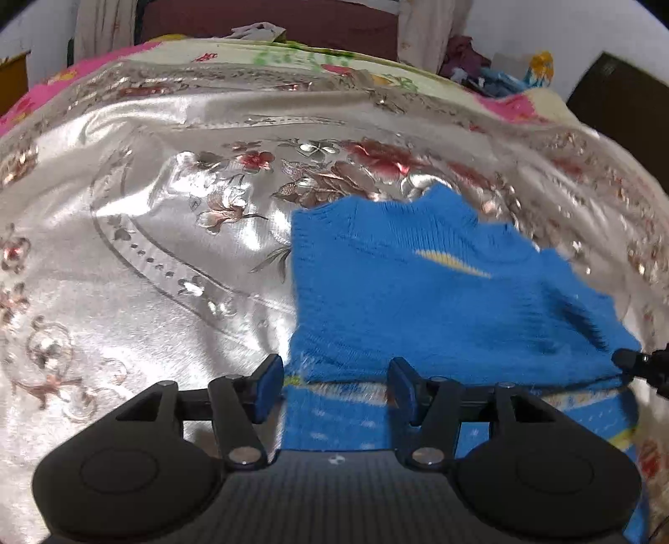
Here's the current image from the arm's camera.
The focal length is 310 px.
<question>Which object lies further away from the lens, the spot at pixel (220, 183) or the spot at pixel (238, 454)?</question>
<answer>the spot at pixel (220, 183)</answer>
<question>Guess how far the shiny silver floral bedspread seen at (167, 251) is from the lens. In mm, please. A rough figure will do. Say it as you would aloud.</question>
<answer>one hundred ninety-seven millimetres</answer>
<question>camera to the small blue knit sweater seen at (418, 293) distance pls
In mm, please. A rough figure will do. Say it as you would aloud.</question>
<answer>two hundred two millimetres</answer>
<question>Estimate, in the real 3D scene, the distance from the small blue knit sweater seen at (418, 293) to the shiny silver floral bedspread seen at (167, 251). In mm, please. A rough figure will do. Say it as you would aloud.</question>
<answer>one hundred seventy-seven millimetres</answer>
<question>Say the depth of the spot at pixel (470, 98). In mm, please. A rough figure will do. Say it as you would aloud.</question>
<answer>eight hundred nineteen millimetres</answer>
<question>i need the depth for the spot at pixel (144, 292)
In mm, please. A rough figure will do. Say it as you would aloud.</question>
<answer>one hundred seventy millimetres</answer>
